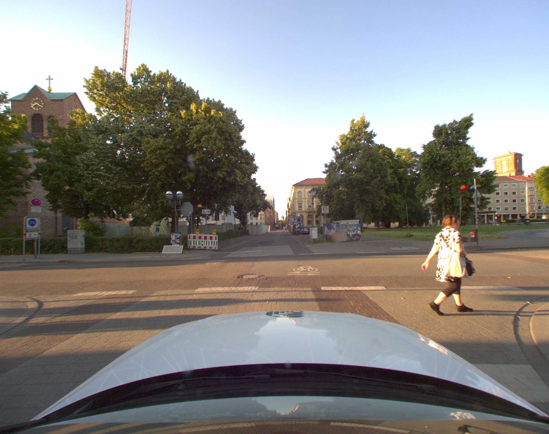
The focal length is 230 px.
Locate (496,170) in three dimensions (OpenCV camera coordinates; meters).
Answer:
(16.38, -3.35, 16.52)

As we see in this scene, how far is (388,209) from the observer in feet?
116

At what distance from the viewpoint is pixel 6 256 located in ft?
46.5

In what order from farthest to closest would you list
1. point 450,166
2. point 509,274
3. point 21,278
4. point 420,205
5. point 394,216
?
point 420,205
point 394,216
point 450,166
point 21,278
point 509,274

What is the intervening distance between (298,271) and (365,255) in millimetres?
4383

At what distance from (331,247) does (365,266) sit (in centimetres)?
699

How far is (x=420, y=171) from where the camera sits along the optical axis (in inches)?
751

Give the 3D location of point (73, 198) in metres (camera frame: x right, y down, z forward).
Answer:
(-26.89, -2.44, 31.92)

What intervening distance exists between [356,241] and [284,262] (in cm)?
1048

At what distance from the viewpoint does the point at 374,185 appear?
1095 inches

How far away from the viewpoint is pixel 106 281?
6.94 m

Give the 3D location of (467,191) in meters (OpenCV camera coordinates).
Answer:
(14.31, -1.83, 16.63)

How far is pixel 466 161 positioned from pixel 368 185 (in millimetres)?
13820

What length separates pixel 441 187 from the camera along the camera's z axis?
18.3 metres

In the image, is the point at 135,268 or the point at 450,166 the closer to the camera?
the point at 135,268

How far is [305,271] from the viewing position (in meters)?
6.98

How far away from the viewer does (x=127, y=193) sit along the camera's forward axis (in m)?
17.3

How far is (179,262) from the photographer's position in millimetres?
9988

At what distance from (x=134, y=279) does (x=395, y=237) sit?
19.5m

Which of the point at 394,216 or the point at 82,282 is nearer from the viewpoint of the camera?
the point at 82,282

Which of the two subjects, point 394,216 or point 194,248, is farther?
point 394,216

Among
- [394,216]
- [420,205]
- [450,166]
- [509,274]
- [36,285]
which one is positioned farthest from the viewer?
[420,205]

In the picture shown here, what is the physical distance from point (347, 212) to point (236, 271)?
5490 centimetres
